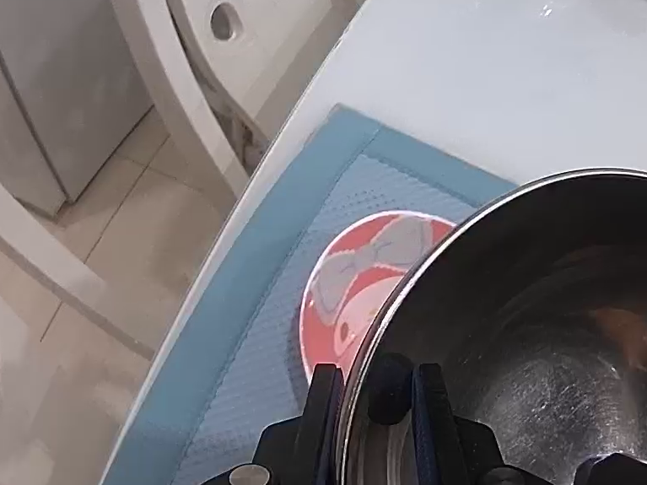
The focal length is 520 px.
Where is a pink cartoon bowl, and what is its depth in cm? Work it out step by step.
Location: (373, 252)
Endpoints: (302, 358), (409, 211)
Size in pixels = sqrt((409 - 302)^2 + (358 - 211)^2) = 182 px
True size ≈ 8.5 cm
Distance from the camera = focal length * true size / size in pixels = 520 * 8.5 / 182 = 24.3 cm
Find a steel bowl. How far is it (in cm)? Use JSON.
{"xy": [598, 314], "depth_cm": 14.3}
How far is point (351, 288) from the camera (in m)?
0.26
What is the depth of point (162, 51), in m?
0.28
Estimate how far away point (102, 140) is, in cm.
95.1
